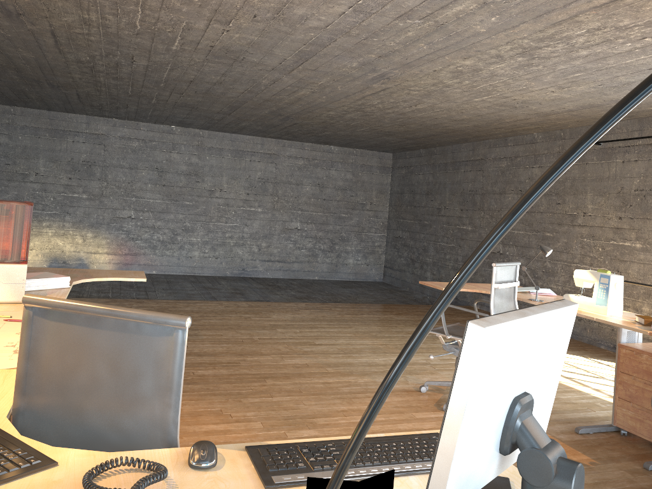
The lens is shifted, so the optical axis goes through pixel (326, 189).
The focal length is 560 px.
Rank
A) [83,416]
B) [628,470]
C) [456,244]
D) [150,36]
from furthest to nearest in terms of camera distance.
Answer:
[456,244] > [150,36] > [628,470] > [83,416]

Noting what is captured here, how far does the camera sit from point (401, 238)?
35.2 ft

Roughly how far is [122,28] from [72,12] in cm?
38

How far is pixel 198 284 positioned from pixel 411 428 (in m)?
6.13

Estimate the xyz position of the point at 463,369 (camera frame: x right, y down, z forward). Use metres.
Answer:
(0.21, 0.27, 0.85)

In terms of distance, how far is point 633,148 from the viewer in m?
6.04

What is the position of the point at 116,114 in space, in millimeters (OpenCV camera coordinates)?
(-3345, -1206, 8961)

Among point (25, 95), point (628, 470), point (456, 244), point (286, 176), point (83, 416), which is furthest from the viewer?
point (286, 176)

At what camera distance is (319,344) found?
5.29m

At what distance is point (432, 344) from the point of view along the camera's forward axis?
5.71 metres

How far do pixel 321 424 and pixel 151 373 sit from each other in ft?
7.64

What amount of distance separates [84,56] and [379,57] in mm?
2790

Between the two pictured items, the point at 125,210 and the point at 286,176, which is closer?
the point at 125,210

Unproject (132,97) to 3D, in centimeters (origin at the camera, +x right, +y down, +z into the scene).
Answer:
(-252, -120, 729)

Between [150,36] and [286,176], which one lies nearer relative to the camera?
[150,36]

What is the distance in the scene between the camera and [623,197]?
20.0 ft

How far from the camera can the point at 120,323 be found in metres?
1.29

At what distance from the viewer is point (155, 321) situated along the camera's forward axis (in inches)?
49.6

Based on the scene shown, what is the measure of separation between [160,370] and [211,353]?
3.63 meters

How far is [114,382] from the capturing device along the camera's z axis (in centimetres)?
128

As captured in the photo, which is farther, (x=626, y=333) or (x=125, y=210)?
(x=125, y=210)

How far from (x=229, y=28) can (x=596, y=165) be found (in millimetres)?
4608

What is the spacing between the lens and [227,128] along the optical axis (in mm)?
9642
